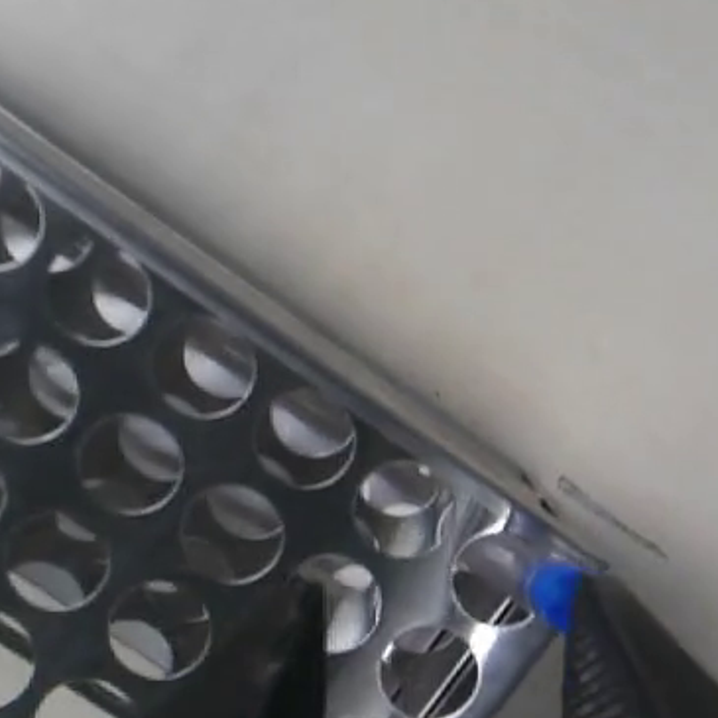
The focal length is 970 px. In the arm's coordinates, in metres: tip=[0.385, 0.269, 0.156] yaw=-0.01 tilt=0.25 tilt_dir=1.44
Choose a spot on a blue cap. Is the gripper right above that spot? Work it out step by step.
Blue cap: at (555, 581)
Spot straight below the gripper: (431, 494)
Error right in the picture ≈ 0.022 m
Error up in the picture ≈ -0.008 m
Picture right, in the arm's axes = (cos(yaw), sin(yaw)) = (cos(-0.01), sin(-0.01)) = (1.000, -0.010)
Picture up, in the arm's axes = (-sin(yaw), cos(yaw)) = (0.010, 1.000)
Move = error right × picture right + error up × picture up = 0.022 × (1.000, -0.010) + (-0.008) × (0.010, 1.000) = (0.022, -0.008) m
Target = tip + move = (0.385, 0.269) + (0.022, -0.008) = (0.407, 0.261) m
Length of the move = √(0.022² + (-0.008)²) = 0.023 m
Lined up (within 0.02 m)? 0.023 ≥ 0.02, so no
